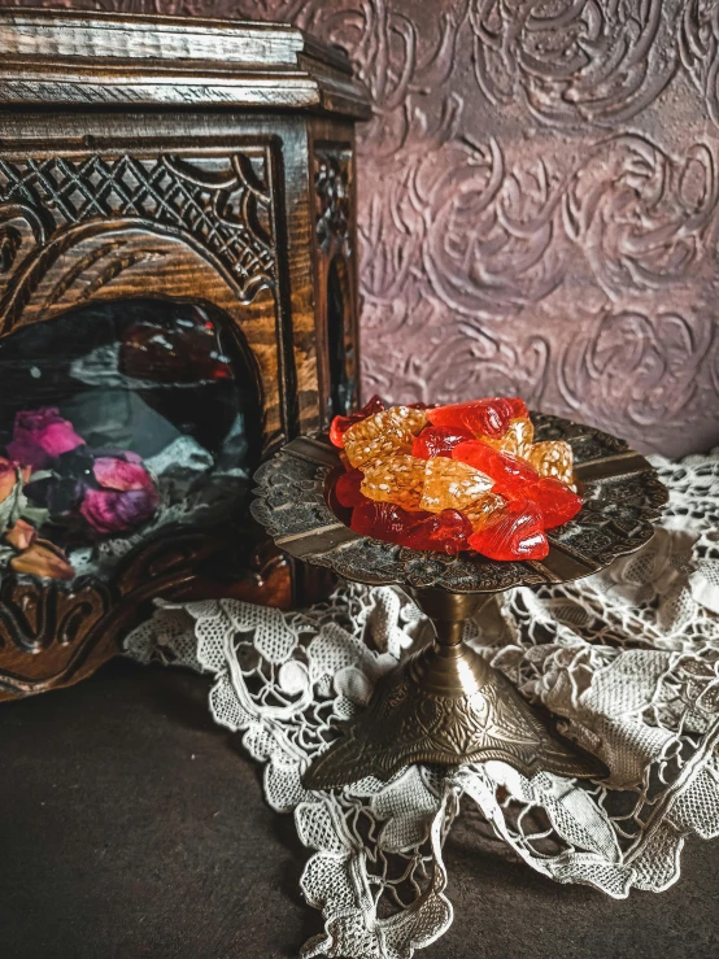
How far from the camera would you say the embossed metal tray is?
roughly 42.5 centimetres
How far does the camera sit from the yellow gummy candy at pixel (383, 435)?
roughly 48.2 centimetres
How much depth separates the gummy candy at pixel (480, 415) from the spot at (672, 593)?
roughly 8.2 centimetres
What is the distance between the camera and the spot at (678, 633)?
roughly 54.4 centimetres
